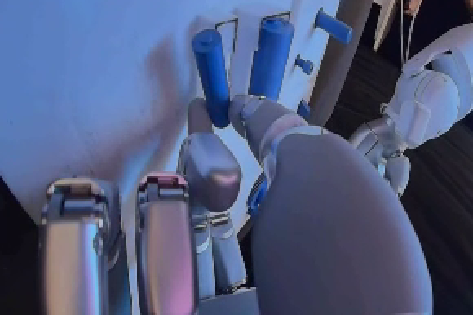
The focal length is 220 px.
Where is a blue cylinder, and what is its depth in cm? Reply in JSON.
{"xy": [269, 62], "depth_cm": 14.2}
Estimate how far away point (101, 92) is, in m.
0.085
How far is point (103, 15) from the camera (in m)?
0.070
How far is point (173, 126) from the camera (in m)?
0.135
